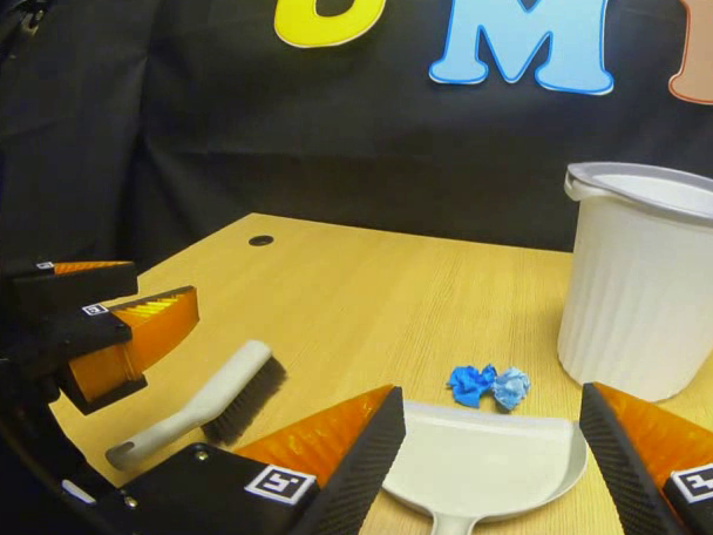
which is nearer, pixel column 413, row 134 or pixel column 271, row 330
Use a full sentence.
The nearer to the camera, of pixel column 413, row 134 and pixel column 271, row 330, is pixel column 271, row 330.

Give me the depth of pixel column 270, row 59. Use a full sentence.
Along the camera's viewing axis, pixel column 270, row 59 is 72 cm out.

Out of pixel column 472, row 130 and pixel column 368, row 218, which is closer in? Use a full sentence.
Between pixel column 368, row 218 and pixel column 472, row 130, the nearer to the camera turns out to be pixel column 472, row 130.

Please tell me the depth of pixel column 577, row 448 as seen from the camera. Tell me briefly.
Pixel column 577, row 448 sits 25 cm from the camera.

What's the depth of pixel column 697, row 22 in this frame? Use a full sentence.
In this image, the depth of pixel column 697, row 22 is roughly 35 cm.

